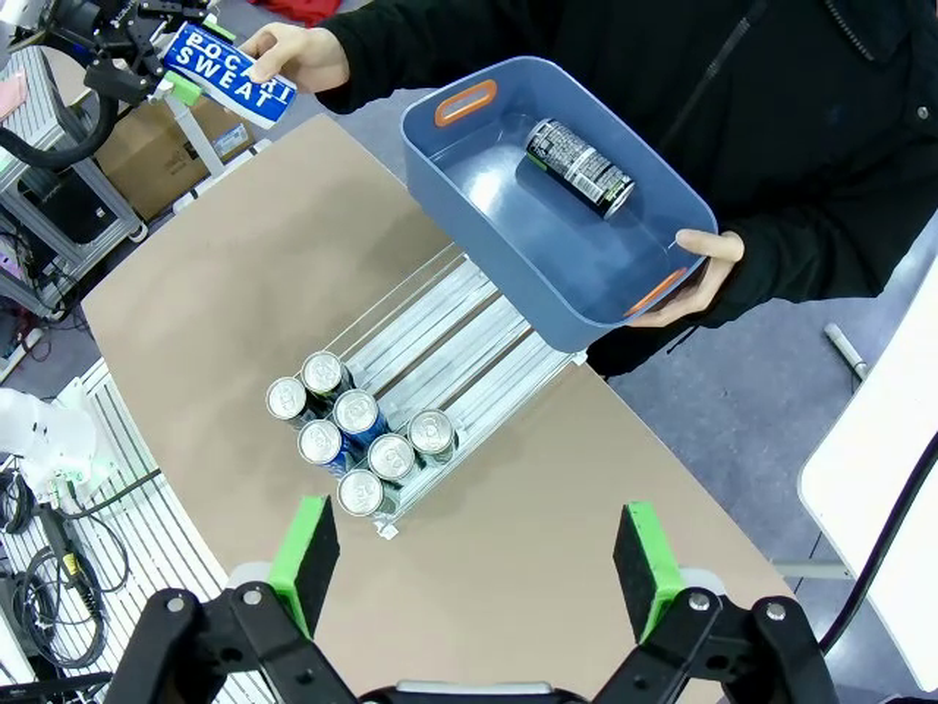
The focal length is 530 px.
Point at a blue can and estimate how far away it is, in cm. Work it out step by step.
Position in the image: (359, 418)
Opposite edges: (342, 431), (376, 403)
Apparent size = √((376 − 342)² + (431 − 403)²) = 44 px
True size ≈ 5.0 cm
Distance from the camera = focal length × true size / apparent size = 530 × 5.0 / 44 = 60.2 cm
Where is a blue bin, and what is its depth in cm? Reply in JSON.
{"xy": [581, 272], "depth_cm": 52.5}
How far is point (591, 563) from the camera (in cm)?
66.7
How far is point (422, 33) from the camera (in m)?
0.51
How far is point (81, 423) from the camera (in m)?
0.81
